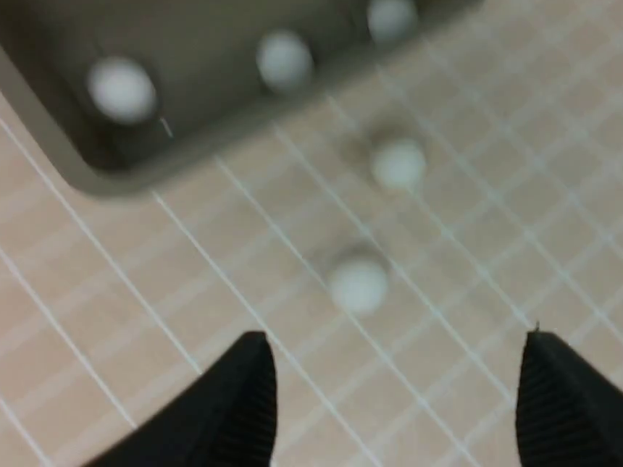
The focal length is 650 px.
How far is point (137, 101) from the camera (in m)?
0.42
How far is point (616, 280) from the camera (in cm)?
46.9
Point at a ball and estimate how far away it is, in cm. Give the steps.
Position in the image: (120, 87)
Opposite edges: (104, 58), (139, 122)
Size in the image = √((139 - 104)² + (122 - 58)²) = 73 px
Physical size ≈ 4.9 cm
Depth = focal length × physical size / size in the image = 650 × 4.9 / 73 = 43.6 cm
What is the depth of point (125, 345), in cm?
38.9
